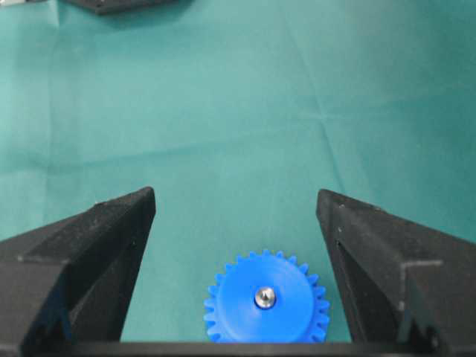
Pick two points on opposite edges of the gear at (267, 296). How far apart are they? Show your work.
Actual size ≈ 7.1 cm
Opposite edges: (210, 296), (323, 296)
Size in pixels = 323 - 210 = 113 px
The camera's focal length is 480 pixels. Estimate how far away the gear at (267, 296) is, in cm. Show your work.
Distance from the camera = focal length × actual size / size in pixels = 480 × 7.1 / 113 = 30.2 cm
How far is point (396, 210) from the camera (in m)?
0.37
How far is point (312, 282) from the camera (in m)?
0.31
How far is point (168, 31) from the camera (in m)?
0.50
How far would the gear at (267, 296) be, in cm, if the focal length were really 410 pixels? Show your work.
Distance from the camera = focal length × actual size / size in pixels = 410 × 7.1 / 113 = 25.8 cm
